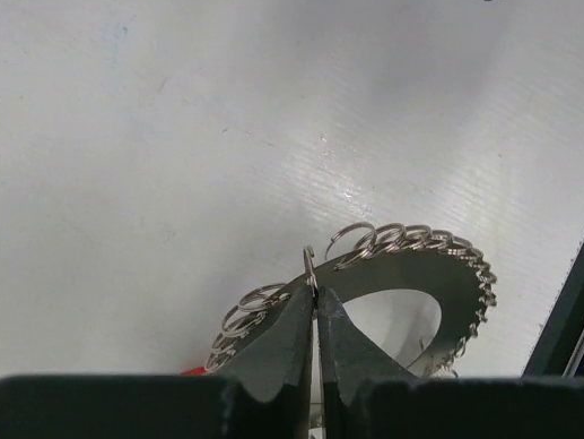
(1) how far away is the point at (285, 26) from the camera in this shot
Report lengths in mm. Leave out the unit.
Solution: 261
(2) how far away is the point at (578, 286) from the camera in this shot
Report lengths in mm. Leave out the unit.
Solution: 261
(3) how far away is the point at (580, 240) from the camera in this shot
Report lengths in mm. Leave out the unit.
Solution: 260
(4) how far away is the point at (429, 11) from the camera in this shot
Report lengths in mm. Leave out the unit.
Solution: 264
